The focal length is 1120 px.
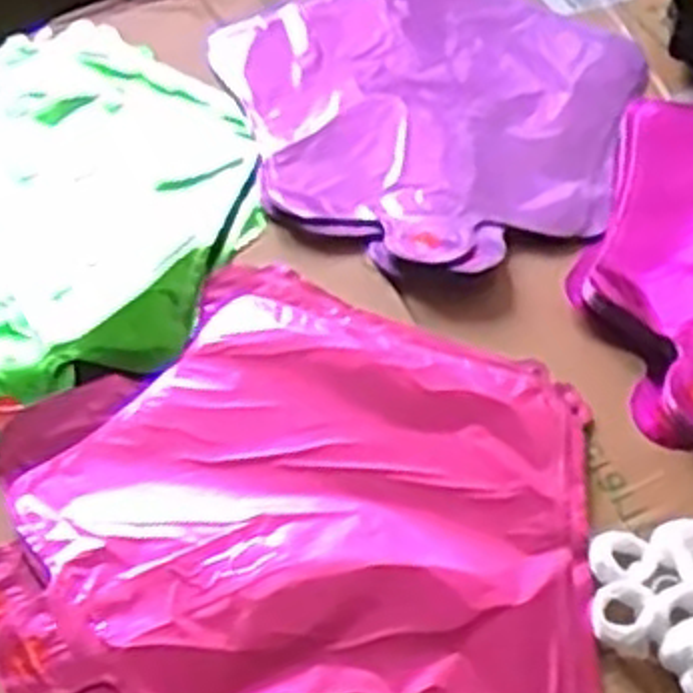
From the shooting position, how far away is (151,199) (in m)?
0.616

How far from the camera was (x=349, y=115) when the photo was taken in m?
0.648

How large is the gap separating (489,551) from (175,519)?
0.135 metres

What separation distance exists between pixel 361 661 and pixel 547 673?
73 mm

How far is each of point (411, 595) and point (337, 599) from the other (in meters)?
0.031

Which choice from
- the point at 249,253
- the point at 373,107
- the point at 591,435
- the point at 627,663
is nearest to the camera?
the point at 627,663

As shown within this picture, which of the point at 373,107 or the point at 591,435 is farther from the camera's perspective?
the point at 373,107

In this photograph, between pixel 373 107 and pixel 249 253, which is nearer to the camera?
pixel 249 253

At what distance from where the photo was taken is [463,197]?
0.605 meters

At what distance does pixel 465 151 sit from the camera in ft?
2.066

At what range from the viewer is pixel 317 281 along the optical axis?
0.575 m

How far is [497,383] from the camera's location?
527 millimetres

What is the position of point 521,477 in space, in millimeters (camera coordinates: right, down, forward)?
(76, 58, 495)

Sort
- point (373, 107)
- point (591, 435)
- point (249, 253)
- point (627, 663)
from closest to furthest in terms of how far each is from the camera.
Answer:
point (627, 663)
point (591, 435)
point (249, 253)
point (373, 107)

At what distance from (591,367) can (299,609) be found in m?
0.193

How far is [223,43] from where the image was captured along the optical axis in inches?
28.00

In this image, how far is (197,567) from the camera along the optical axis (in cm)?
46.2

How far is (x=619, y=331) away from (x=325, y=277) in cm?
14.7

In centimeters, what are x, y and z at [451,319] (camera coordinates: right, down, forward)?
(5.2, -1.3, 57.0)

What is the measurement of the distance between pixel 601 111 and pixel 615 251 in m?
0.111

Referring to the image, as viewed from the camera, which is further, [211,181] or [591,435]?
[211,181]

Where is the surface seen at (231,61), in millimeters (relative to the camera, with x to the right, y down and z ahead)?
(-72, -175, 705)

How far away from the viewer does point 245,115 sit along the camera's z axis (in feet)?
2.131
